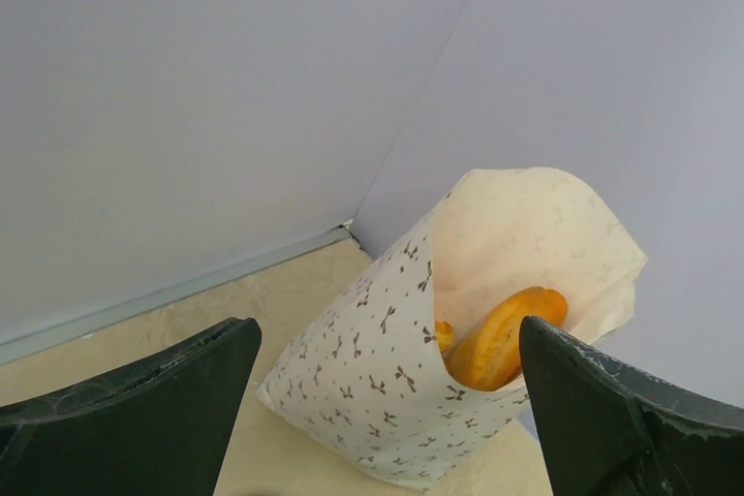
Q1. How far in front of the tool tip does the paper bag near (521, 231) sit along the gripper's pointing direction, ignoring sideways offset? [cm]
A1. 22.3 centimeters.

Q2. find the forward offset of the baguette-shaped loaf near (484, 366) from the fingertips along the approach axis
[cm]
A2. 11.3 centimeters.

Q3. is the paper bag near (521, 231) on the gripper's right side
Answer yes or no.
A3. Yes.

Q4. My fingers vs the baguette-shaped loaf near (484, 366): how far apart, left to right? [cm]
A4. 7.8 centimeters right.

